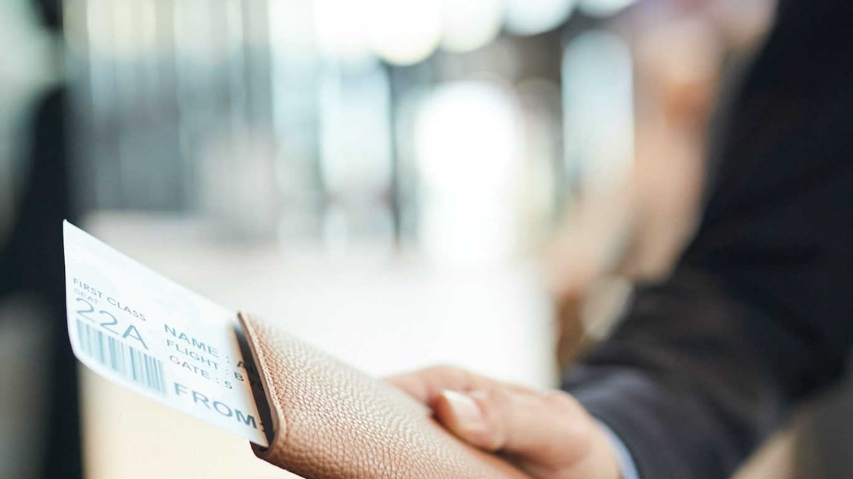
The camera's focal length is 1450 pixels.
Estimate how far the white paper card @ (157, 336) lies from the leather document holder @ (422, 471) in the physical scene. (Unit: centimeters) 8.6 cm
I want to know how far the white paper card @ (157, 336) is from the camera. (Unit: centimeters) 40.4 cm
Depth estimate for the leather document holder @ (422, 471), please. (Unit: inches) 16.5 in
